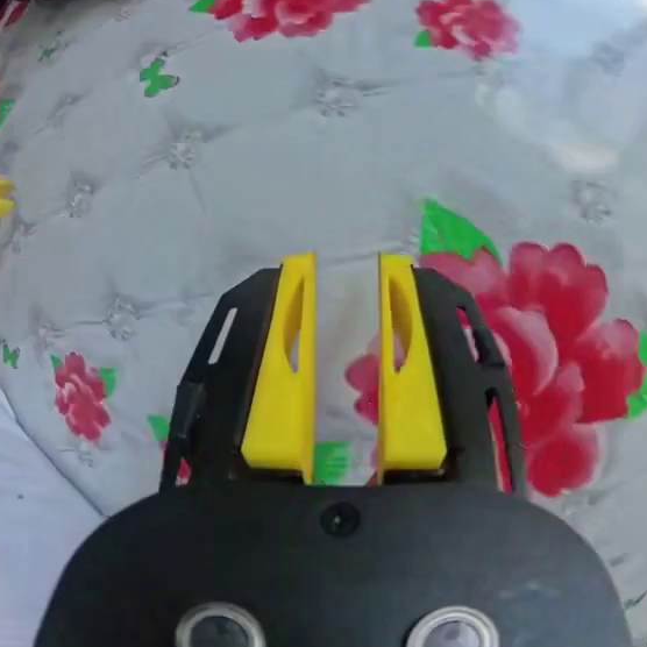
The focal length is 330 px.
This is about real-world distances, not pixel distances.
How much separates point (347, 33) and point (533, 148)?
160mm

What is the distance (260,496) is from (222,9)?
1.106 feet

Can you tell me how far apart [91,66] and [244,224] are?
271 mm

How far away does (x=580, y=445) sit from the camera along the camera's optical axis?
0.183 metres

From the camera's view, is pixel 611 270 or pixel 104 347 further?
pixel 104 347

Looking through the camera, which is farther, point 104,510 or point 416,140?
point 104,510

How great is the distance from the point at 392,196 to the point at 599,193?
0.150 m

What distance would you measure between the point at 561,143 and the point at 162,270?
298 mm

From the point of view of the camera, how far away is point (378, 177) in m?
0.188

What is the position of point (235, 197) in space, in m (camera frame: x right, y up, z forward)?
(-0.060, 0.084, 0.204)

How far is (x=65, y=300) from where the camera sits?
23.7 cm

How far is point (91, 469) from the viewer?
251 millimetres

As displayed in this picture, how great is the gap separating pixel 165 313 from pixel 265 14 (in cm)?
25.4

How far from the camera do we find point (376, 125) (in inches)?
7.25

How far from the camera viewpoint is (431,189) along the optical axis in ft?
0.603

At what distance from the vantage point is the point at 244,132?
0.199 m

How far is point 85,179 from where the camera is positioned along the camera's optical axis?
0.224 m

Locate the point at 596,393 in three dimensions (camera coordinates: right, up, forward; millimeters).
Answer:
(185, -57, 178)

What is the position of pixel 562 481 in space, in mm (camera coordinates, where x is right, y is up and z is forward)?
(169, -122, 188)

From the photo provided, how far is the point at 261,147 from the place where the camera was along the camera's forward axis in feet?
0.650

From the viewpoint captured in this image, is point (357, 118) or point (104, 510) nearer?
point (357, 118)
